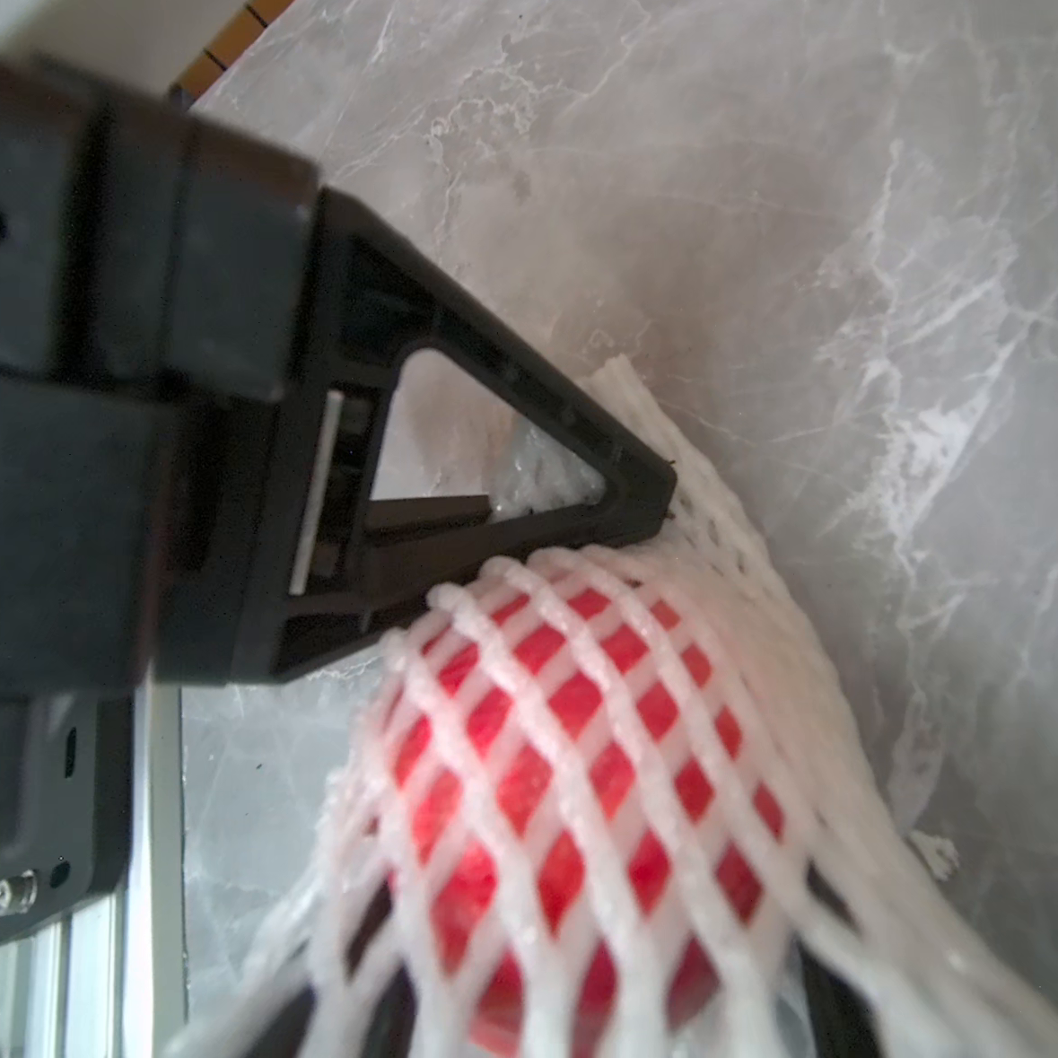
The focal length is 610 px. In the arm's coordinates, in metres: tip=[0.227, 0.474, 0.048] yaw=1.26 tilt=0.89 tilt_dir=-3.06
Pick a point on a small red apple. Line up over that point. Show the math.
Small red apple: at (572, 717)
Spot straight below the gripper: (617, 851)
Gap right in the image ≈ 0.003 m
Gap up in the image ≈ 0.018 m
Image right, in the arm's axes = (cos(yaw), sin(yaw)) = (cos(1.26), sin(1.26)) = (0.306, 0.952)
Image up, in the arm's axes = (-sin(yaw), cos(yaw)) = (-0.952, 0.306)
Move = gap right * image right + gap up * image up = 0.003 * (0.306, 0.952) + 0.018 * (-0.952, 0.306) = (-0.016, 0.008) m
Goal = tip + move = (0.227, 0.474) + (-0.016, 0.008) = (0.211, 0.482) m
Distance to move = sqrt((-0.016)^2 + 0.008^2) = 0.018 m
Lined up before the move (within 0.02 m)? 0.018 < 0.02, so yes
